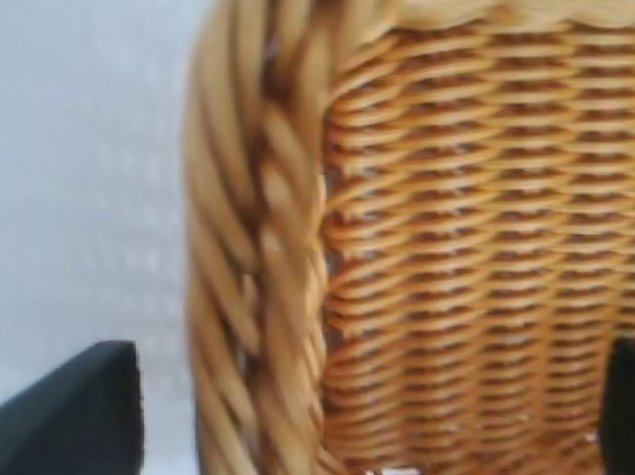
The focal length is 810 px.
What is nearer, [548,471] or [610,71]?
[610,71]

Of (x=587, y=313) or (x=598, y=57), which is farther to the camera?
(x=587, y=313)

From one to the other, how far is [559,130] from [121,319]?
0.373ft

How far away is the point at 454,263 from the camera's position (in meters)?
0.19

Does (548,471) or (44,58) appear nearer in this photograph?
(44,58)

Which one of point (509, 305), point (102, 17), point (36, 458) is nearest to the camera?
point (36, 458)

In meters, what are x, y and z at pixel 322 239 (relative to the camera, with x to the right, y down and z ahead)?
(0.001, 0.001, 0.180)

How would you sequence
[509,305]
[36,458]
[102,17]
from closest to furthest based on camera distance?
[36,458] < [102,17] < [509,305]

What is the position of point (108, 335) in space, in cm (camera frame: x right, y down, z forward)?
(-5.0, 2.3, 19.9)

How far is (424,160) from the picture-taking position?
0.18m

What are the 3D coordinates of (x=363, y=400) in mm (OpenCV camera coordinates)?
(11, 40, 199)

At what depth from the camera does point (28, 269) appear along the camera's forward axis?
18.8 cm

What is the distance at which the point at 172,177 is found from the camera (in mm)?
189

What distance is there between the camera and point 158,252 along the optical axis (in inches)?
7.67

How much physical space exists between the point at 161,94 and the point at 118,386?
84 millimetres

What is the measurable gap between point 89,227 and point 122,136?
0.02 metres

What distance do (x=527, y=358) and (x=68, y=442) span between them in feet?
0.45

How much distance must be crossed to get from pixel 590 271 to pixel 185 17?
117 millimetres

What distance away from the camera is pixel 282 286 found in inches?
4.65

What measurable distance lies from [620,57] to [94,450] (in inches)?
5.63

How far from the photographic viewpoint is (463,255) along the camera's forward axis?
7.47 inches

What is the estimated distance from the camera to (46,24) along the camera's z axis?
0.17 metres

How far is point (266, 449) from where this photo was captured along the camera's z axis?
12.7 centimetres
